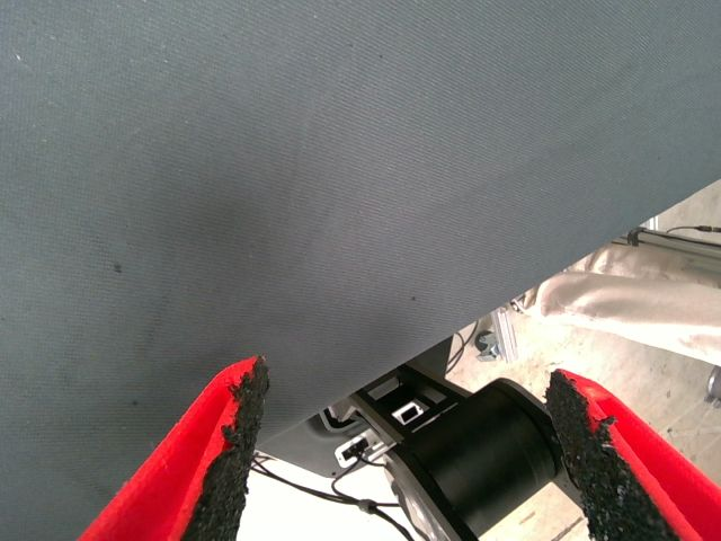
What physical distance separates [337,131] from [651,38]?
0.166 meters

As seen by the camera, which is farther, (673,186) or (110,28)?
(673,186)

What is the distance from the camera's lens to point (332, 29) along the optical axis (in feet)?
0.471

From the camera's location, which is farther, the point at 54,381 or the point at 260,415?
the point at 54,381

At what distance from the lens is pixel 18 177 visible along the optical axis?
11.9cm

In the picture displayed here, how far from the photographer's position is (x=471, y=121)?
0.176 meters

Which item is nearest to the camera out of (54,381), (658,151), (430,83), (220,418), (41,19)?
(220,418)

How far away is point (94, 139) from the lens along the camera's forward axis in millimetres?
124

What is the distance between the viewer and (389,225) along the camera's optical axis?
172 mm

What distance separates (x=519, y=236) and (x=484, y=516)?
1.114ft

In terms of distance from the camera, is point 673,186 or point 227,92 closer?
point 227,92

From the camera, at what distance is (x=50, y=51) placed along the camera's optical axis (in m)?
0.115

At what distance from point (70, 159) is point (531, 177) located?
0.174m

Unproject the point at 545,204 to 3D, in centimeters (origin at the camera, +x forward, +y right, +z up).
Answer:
(20.4, 8.3, 3.3)

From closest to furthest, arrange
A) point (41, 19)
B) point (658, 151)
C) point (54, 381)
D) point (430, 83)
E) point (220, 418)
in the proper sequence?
point (220, 418) → point (41, 19) → point (54, 381) → point (430, 83) → point (658, 151)

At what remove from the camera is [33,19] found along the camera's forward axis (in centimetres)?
11.2

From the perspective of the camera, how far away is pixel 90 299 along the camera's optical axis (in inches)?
5.26

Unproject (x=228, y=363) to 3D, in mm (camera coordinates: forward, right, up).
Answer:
(157, -50, -32)

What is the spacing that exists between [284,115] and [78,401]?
0.114 meters

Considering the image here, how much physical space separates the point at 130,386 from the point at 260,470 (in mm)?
718

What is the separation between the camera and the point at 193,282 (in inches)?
5.71

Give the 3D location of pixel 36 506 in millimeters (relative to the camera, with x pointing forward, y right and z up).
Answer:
(143, -109, -76)

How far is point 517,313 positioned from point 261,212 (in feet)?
4.305
